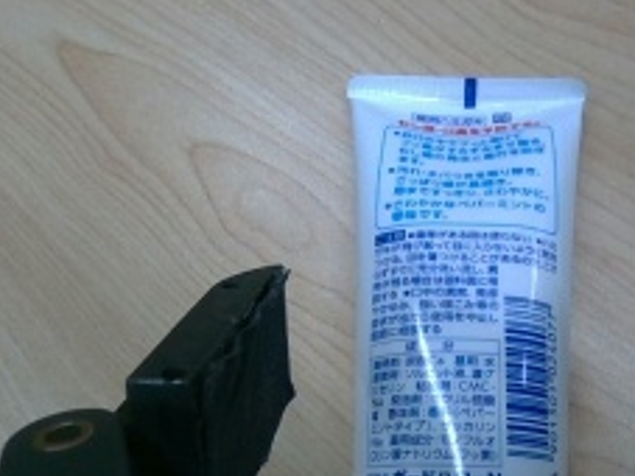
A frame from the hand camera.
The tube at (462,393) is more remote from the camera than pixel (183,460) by 39 mm.
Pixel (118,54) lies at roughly 193 mm from the camera.
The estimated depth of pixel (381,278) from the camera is 130 mm.
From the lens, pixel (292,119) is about 174 mm away.
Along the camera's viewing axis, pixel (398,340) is 120 mm out.
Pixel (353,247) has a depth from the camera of 158 mm.
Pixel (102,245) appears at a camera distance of 174 mm.
